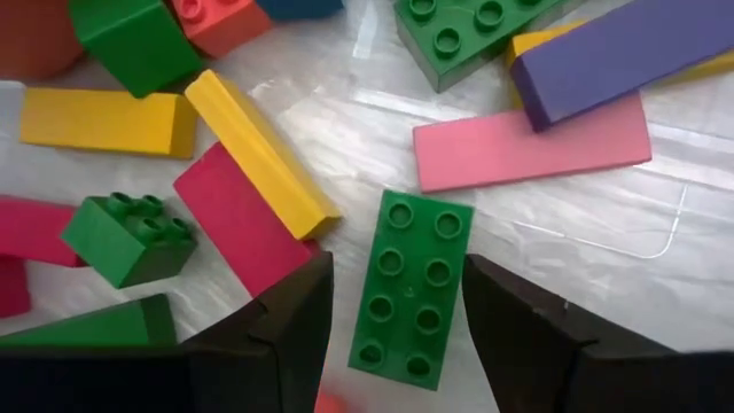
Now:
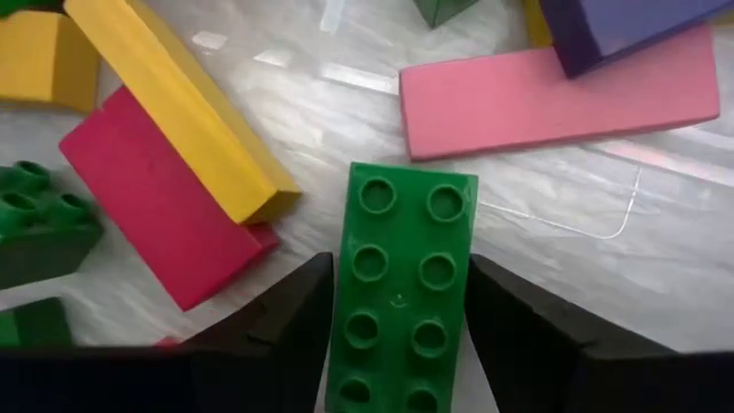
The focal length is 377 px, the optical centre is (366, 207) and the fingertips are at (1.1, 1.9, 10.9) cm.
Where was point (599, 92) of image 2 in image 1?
[559, 143]
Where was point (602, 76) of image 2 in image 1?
[559, 132]
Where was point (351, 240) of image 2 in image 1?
[379, 244]
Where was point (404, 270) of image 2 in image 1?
[414, 269]
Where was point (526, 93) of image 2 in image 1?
[505, 144]
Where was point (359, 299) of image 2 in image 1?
[380, 287]
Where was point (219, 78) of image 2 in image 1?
[282, 133]
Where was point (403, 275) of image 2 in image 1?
[413, 273]
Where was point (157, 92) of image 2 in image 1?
[245, 149]
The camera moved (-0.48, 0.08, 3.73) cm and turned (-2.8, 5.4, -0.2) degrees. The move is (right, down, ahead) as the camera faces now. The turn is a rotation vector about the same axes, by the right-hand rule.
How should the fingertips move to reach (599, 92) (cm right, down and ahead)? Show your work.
Same point in image 1: (559, 143)
Lens distortion: small
Corrected for the turn = (559, 143) rotated by (2.8, -5.4, 0.2) degrees = (518, 128)
Disparity in x = 518 - 599 = -81 px
Pixels from centre = 518 - 366 = 152 px
Depth = (focal length · move right - pixels from centre · move ahead) / disparity = (377 · (-0.48) - 152 · 3.73) / (-81) = (-180.96 - 566.96) / (-81) = -747.92 / (-81) = 9.2 cm
Right of the camera = (x - centre x) · depth / focal length = (599 - 366) · 9.2 / 377 = 5.7 cm
Down from the camera = (y - centre y) · depth / focal length = (92 - 207) · 9.2 / 377 = -2.8 cm
From the fingertips = (right, down, depth) - fingertips = (5.7, -2.8, 9.2) - (1.1, 1.9, 10.9) = (4.6, -4.7, -1.7) cm
Between the fingers? no
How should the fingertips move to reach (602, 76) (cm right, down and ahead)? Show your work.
Same point in image 1: (559, 132)
Lens distortion: small
Corrected for the turn = (559, 132) rotated by (2.8, -5.4, 0.2) degrees = (518, 117)
Disparity in x = 518 - 602 = -84 px
Pixels from centre = 518 - 366 = 152 px
Depth = (focal length · move right - pixels from centre · move ahead) / disparity = (377 · (-0.48) - 152 · 3.73) / (-84) = (-180.96 - 566.96) / (-84) = -747.92 / (-84) = 8.9 cm
Right of the camera = (x - centre x) · depth / focal length = (602 - 366) · 8.9 / 377 = 5.6 cm
Down from the camera = (y - centre y) · depth / focal length = (76 - 207) · 8.9 / 377 = -3.1 cm
From the fingertips = (right, down, depth) - fingertips = (5.6, -3.1, 8.9) - (1.1, 1.9, 10.9) = (4.5, -5.0, -2.0) cm
Between the fingers? no
